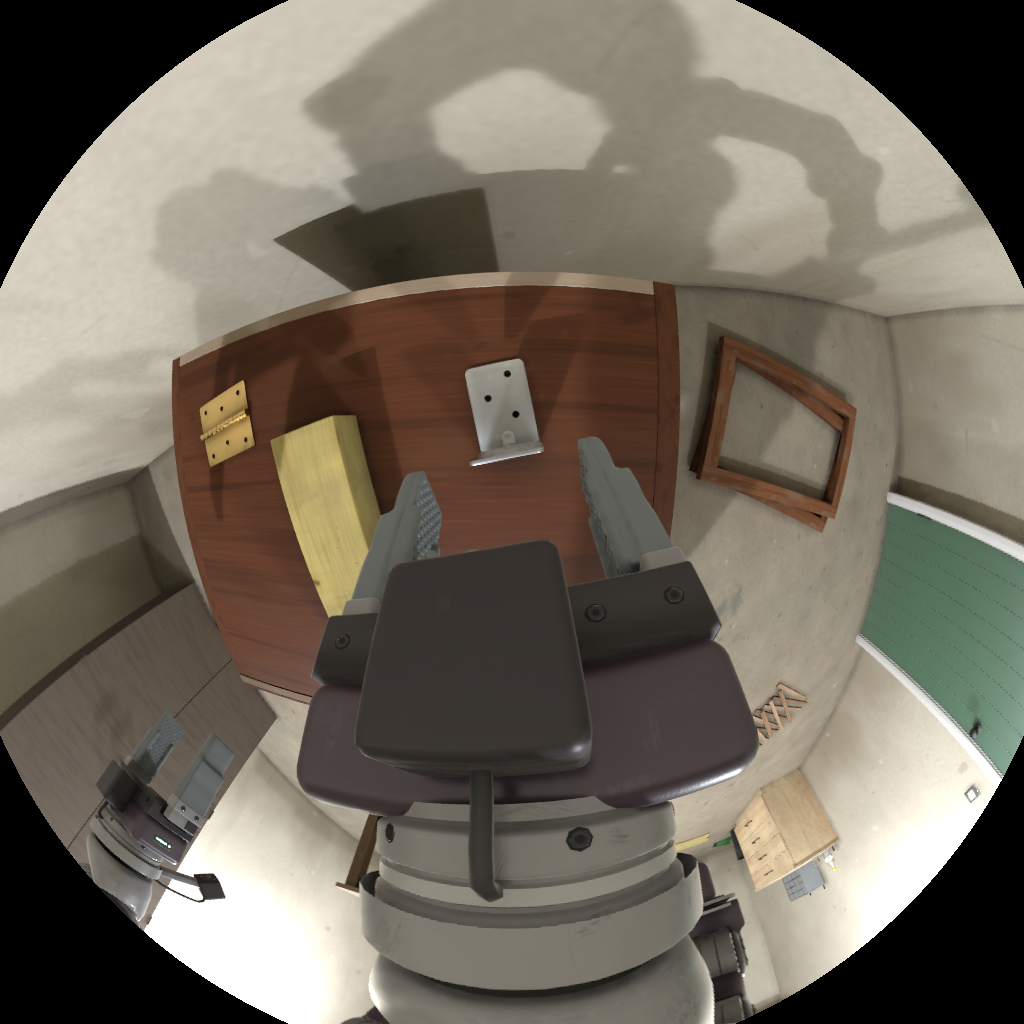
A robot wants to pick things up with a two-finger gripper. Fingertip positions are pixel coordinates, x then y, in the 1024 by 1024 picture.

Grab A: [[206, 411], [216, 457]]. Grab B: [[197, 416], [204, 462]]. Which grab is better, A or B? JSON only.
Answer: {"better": "A", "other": "misses"}

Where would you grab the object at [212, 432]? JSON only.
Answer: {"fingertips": [[211, 406], [219, 455]]}

